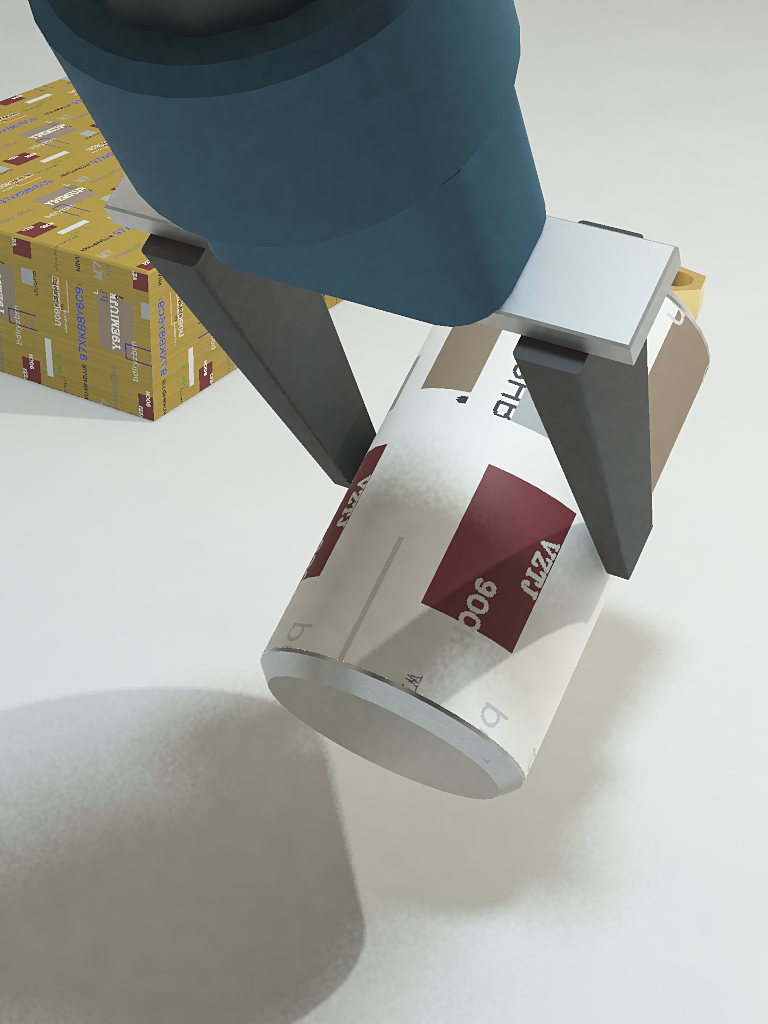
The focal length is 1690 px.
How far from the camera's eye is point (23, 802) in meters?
0.44

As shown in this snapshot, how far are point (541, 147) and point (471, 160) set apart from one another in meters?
0.66

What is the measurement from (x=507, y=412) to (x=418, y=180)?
13.2 centimetres

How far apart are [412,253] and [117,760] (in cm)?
22.6

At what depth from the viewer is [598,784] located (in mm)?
454

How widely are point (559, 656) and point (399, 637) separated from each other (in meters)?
0.04

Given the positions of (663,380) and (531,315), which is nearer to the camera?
(531,315)

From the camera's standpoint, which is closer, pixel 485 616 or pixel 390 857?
pixel 485 616

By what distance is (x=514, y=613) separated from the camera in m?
0.36

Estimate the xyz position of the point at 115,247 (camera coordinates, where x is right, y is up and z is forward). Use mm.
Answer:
(-96, 95, 608)

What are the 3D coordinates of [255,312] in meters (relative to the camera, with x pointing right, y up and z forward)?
(-0.026, 0.041, 0.344)

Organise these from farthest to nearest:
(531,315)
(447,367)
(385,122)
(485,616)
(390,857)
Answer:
(390,857) → (447,367) → (485,616) → (531,315) → (385,122)

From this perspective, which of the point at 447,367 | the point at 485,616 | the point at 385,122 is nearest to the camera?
the point at 385,122

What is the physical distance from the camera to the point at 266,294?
0.35 meters

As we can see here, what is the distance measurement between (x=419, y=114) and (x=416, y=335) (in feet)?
1.48

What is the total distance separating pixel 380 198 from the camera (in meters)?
0.25

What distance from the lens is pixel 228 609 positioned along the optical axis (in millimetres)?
519

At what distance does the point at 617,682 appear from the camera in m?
0.49

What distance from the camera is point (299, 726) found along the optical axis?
471 mm

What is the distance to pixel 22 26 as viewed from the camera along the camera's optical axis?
3.488ft

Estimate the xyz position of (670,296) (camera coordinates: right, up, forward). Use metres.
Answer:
(0.067, 0.050, 0.394)

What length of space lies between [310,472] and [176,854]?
0.20 meters
